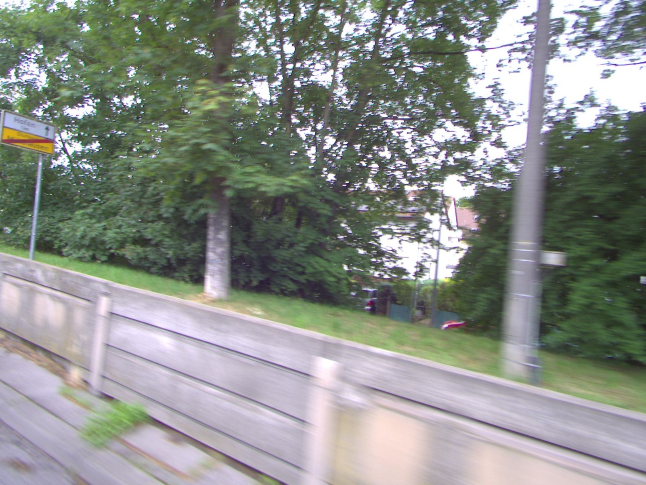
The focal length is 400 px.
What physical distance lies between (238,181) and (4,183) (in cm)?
1044

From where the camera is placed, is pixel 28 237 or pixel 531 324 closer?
pixel 531 324

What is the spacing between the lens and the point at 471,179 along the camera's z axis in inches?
438

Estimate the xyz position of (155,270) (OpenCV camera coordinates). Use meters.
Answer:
(-4.11, 0.67, 9.62)

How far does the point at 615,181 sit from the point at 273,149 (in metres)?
5.57

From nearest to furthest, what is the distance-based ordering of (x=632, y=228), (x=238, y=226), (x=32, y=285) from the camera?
1. (x=32, y=285)
2. (x=632, y=228)
3. (x=238, y=226)

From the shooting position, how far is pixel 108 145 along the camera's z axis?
1216 centimetres

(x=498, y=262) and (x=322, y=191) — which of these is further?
(x=322, y=191)

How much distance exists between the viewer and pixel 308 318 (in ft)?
21.3

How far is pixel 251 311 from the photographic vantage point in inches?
258

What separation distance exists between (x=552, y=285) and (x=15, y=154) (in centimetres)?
1496

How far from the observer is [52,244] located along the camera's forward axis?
433 inches

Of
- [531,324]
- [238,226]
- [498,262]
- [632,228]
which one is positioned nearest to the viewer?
[531,324]

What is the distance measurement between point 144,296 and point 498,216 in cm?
740

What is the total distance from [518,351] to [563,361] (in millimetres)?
2656

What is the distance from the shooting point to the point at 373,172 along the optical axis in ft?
47.4

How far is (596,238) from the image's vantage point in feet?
20.7

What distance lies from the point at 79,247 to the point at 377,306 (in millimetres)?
13811

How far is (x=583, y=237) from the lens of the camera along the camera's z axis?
6.86 meters

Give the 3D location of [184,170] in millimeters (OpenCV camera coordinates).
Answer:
(-2000, -990, 5705)

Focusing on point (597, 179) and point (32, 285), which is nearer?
point (32, 285)

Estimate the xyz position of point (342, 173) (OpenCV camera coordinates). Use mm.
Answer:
(502, -1734, 10504)

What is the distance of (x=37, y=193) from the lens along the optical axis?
40.0 ft
